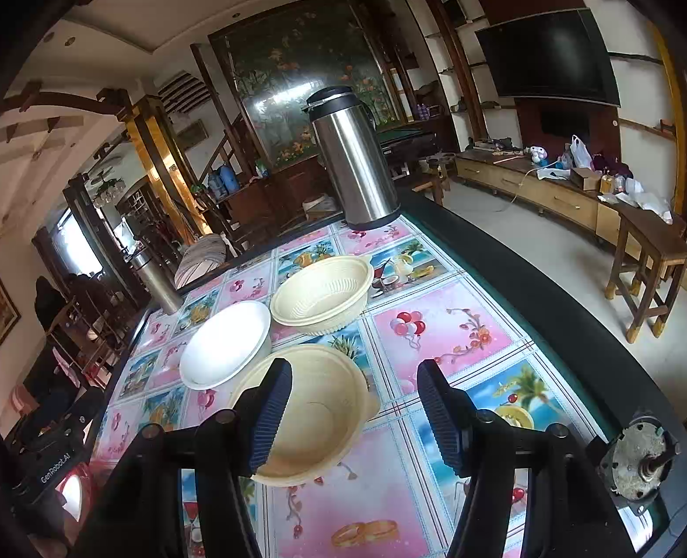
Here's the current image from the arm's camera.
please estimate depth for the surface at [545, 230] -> approx. 1.474 metres
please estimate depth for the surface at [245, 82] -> approx. 2.466 metres
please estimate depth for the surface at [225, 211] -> approx. 3.046 metres
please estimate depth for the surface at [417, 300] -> approx. 0.331 metres
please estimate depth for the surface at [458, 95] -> approx. 2.311 metres
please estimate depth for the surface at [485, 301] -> approx. 0.285 metres
